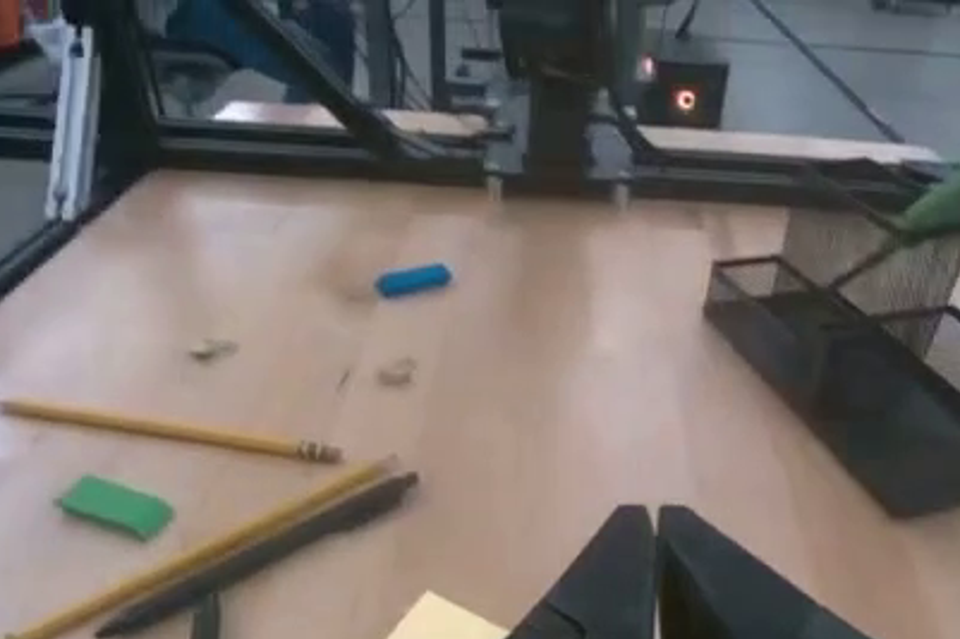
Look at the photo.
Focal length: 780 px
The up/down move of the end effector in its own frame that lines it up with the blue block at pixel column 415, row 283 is 3.9 cm down.
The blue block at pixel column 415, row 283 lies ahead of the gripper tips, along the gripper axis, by 42.6 cm.
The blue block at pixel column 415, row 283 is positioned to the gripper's left.
